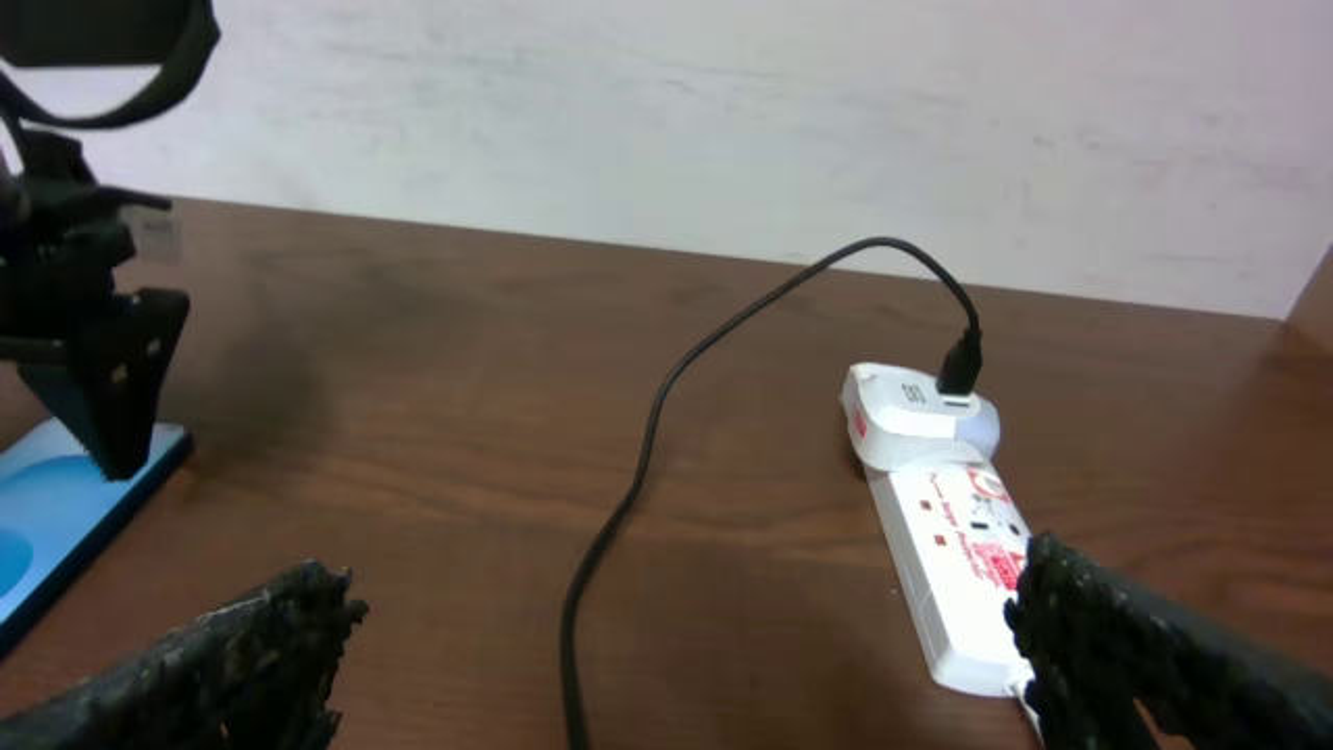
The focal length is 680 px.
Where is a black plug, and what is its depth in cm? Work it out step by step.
Pixel: (961, 367)
Edges: (950, 395), (976, 327)
Apparent size = sqrt((976 - 950)^2 + (395 - 327)^2) = 73 px
True size: about 4.0 cm
Distance = focal length * true size / apparent size = 680 * 4.0 / 73 = 37.3 cm
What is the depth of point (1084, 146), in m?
0.538
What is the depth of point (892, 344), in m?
0.499
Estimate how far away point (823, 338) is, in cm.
49.6
